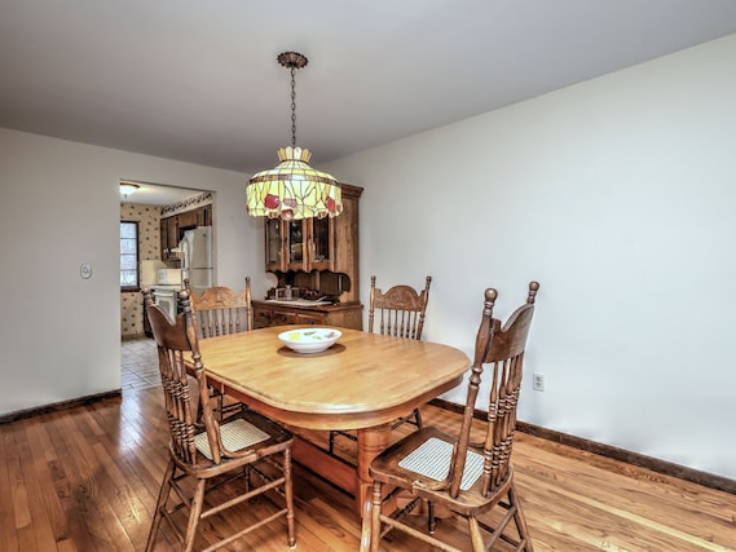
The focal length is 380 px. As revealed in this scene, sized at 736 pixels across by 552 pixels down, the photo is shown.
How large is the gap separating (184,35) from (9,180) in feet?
7.86

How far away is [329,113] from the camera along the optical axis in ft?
9.25

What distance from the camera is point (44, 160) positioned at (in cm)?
329

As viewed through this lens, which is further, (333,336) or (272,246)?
(272,246)

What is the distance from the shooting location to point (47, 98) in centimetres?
254

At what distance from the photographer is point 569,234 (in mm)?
2444

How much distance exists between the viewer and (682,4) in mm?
1640

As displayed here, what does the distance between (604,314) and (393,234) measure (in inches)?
72.7

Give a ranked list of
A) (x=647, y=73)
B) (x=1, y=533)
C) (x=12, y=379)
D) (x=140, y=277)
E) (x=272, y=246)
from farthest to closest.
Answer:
(x=140, y=277) → (x=272, y=246) → (x=12, y=379) → (x=647, y=73) → (x=1, y=533)

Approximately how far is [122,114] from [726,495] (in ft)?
14.3

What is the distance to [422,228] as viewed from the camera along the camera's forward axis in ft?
10.8

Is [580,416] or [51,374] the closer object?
[580,416]

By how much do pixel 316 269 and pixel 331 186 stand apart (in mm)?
1907

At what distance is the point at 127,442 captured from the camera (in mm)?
2607

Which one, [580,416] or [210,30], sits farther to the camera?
[580,416]

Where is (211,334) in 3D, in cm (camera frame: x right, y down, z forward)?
(-116, 43, 286)

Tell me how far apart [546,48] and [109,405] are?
4216mm

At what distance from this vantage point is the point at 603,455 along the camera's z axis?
2.29 metres

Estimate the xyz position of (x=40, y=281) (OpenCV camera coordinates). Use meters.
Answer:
(-2.75, 0.04, 3.27)

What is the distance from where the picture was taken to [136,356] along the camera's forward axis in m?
5.16

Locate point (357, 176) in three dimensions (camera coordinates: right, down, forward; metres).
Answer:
(-0.10, -1.02, 3.91)

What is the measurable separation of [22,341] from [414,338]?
10.5ft

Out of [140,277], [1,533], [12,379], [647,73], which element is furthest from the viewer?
[140,277]
